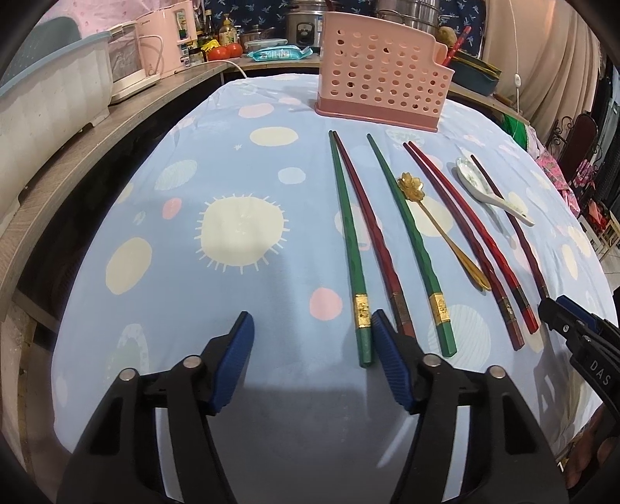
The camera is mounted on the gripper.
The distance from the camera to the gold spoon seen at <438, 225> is 0.171 m.
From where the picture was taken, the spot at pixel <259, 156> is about 0.214 m away.
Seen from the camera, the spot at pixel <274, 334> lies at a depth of 0.118 m.
